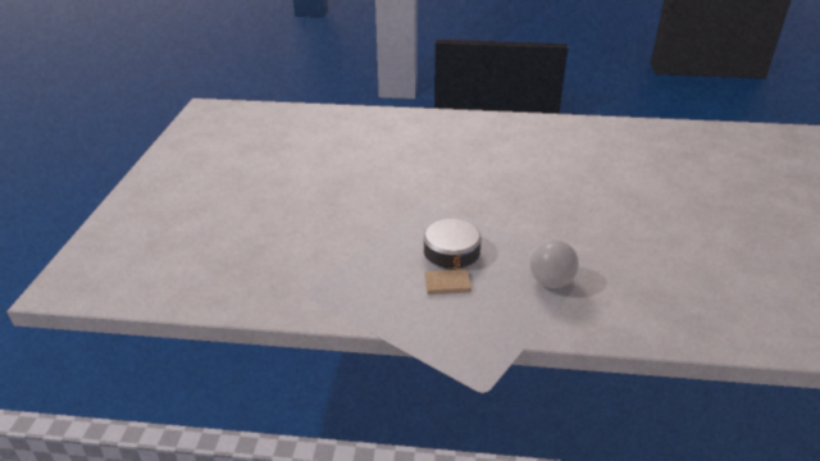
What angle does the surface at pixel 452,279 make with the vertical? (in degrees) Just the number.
90
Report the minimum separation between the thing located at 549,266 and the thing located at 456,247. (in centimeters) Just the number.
7.7
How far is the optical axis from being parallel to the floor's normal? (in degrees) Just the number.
54
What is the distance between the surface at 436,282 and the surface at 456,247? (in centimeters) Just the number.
6.0
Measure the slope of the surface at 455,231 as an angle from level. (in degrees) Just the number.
0
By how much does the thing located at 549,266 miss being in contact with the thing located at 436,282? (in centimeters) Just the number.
8.5
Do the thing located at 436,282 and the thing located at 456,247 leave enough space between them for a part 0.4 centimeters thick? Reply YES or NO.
YES
